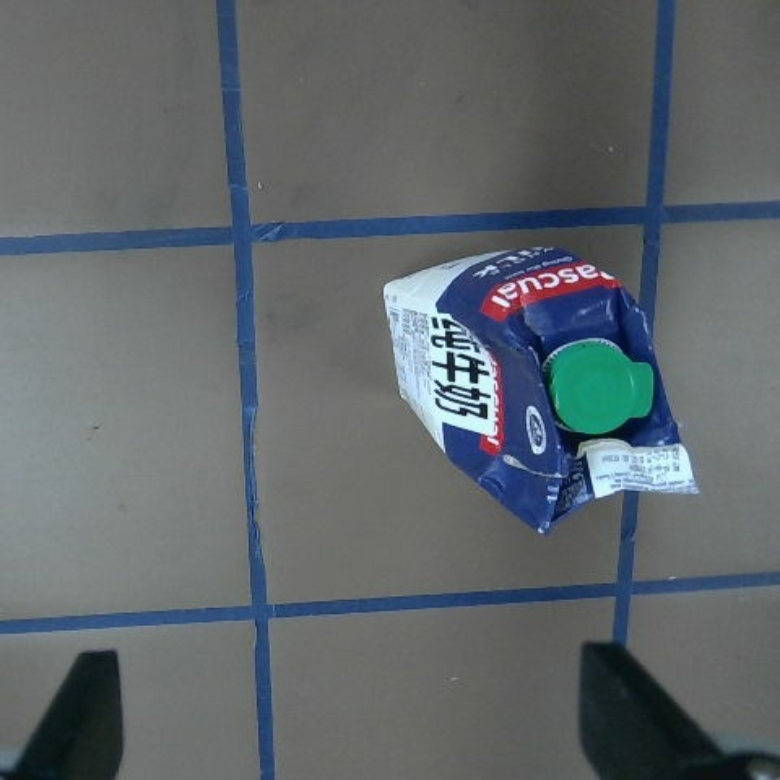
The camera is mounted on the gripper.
am i left of the green cap
(A) No
(B) Yes
B
Estimate how much forward motion is left before the fingertips come level with the green cap.
(A) 10.3cm
(B) 64.3cm
(C) 19.0cm
(D) 34.9cm
A
My hand camera: how far up or down to the green cap from my aim?
(A) down by 4.7cm
(B) up by 4.7cm
B
